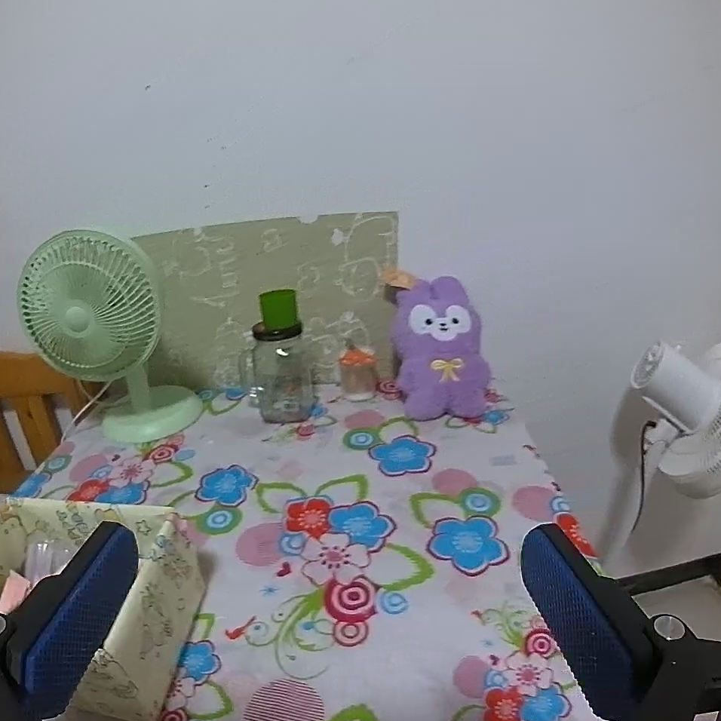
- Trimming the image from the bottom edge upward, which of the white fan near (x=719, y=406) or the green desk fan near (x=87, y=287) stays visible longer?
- The green desk fan
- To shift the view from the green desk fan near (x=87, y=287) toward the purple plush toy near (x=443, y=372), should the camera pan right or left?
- Right
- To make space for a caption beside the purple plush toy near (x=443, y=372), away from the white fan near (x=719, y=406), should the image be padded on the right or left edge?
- Left
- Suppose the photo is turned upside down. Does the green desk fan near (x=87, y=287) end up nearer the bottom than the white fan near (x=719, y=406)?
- Yes
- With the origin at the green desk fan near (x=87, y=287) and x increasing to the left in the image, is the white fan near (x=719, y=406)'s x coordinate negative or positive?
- Negative
